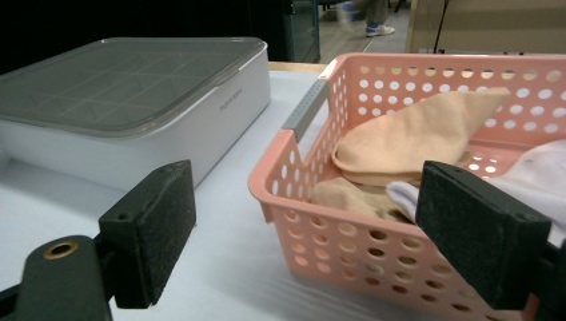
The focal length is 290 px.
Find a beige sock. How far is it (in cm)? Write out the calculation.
Pixel: (383, 150)
Edge pixels: (342, 170), (494, 111)
Size in pixels = sqrt((494 - 342)^2 + (170 - 111)^2) = 163 px
Physical size ≈ 13.0 cm
Distance from the camera = focal length * physical size / size in pixels = 290 * 13.0 / 163 = 23.1 cm
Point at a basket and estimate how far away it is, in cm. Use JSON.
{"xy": [369, 254], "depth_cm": 15.1}
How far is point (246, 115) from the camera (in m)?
0.35
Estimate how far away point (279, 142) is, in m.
0.19
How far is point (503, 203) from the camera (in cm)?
6.8
